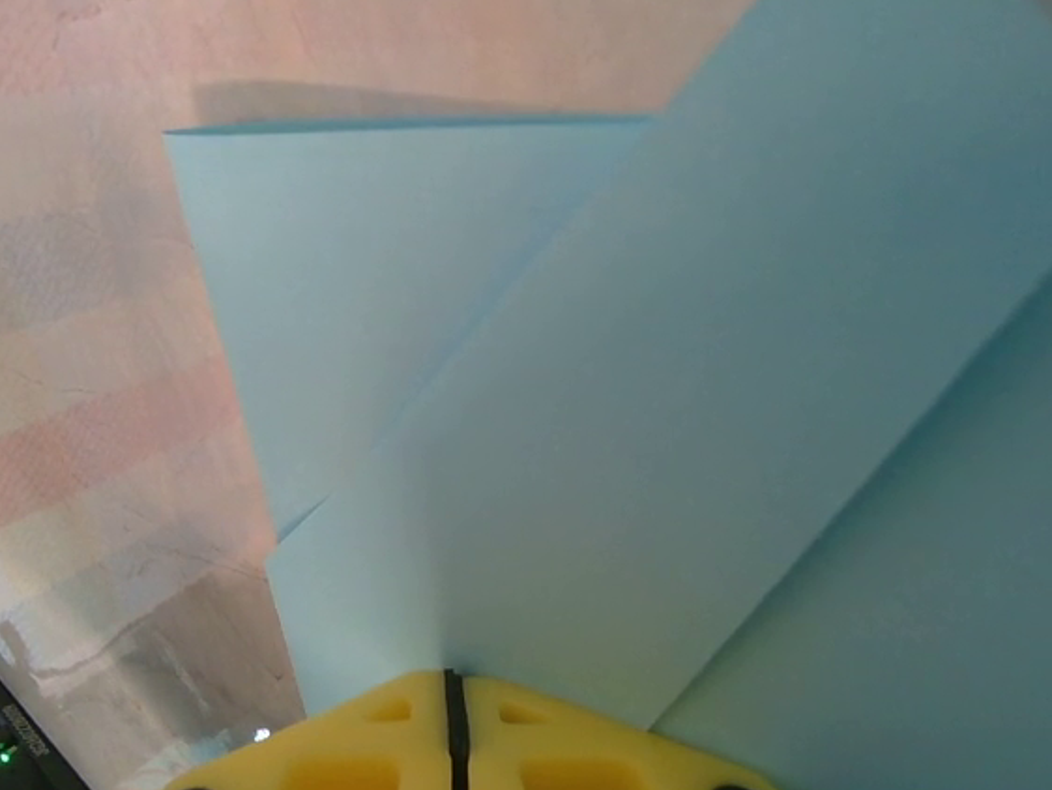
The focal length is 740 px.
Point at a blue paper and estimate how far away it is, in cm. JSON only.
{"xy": [832, 218], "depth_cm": 4.3}
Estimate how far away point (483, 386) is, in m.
0.068
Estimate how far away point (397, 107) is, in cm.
6.1
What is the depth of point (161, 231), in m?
0.095
